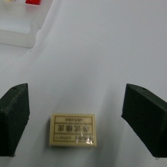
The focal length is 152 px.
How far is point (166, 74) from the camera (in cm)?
14.1
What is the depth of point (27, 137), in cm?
11.9
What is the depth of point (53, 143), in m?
0.10
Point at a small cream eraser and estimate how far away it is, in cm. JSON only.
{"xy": [72, 129], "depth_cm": 10.8}
